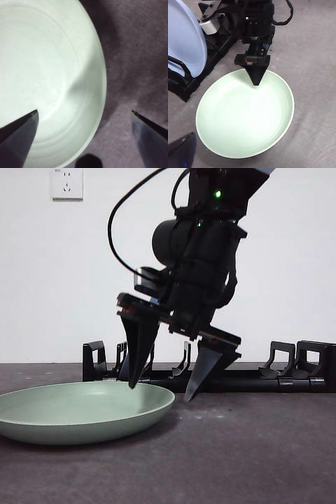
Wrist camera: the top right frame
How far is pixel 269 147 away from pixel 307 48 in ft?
0.837

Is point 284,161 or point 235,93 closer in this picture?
point 284,161

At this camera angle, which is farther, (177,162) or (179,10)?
(179,10)

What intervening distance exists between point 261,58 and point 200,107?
16.7 centimetres

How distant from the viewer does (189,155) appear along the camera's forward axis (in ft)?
0.395

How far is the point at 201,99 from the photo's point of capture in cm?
48.0

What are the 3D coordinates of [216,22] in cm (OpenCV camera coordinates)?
(-7.2, -12.4, 46.6)

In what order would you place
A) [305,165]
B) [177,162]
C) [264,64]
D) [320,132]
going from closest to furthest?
[177,162], [305,165], [320,132], [264,64]

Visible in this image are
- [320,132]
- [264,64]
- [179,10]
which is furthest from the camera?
[179,10]

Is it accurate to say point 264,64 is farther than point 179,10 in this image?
No

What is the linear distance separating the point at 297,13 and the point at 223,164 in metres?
0.418

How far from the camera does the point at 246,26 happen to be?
1.327ft

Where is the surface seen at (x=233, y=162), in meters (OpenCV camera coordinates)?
(-0.034, 0.146, 0.412)

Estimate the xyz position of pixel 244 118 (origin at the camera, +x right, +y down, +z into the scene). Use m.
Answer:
(-0.016, 0.071, 0.456)

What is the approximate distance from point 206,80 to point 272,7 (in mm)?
240

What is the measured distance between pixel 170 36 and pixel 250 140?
0.302 m

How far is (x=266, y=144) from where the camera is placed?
401mm

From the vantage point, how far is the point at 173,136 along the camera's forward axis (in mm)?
477

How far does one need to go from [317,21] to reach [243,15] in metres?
0.249

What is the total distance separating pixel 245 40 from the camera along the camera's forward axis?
0.433 m

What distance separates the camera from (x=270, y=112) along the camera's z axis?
1.456ft

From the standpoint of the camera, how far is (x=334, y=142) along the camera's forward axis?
383 mm

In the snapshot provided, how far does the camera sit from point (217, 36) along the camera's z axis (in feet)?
1.801
